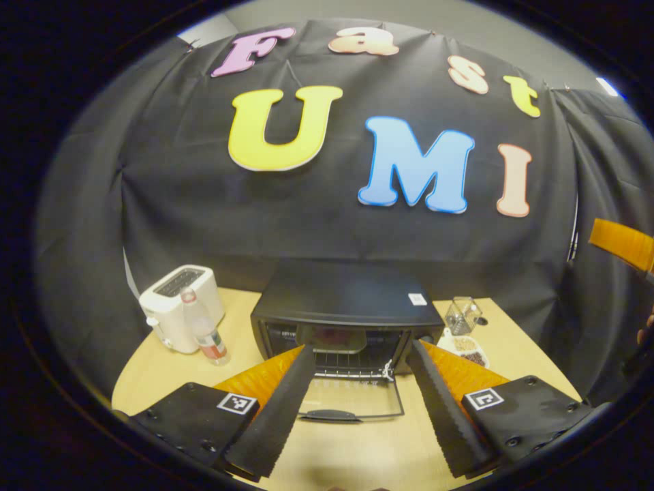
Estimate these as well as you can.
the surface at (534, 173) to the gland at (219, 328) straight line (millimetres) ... No gland visible.
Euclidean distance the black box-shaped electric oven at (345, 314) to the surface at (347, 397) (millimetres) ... 214
